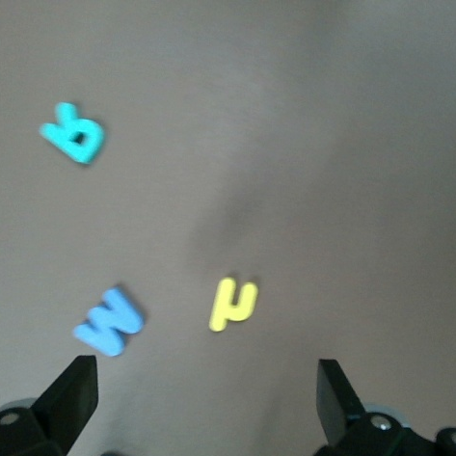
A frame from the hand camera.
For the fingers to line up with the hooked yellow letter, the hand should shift 0.6 cm to the right.
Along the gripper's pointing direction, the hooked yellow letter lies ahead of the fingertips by 7.3 cm.
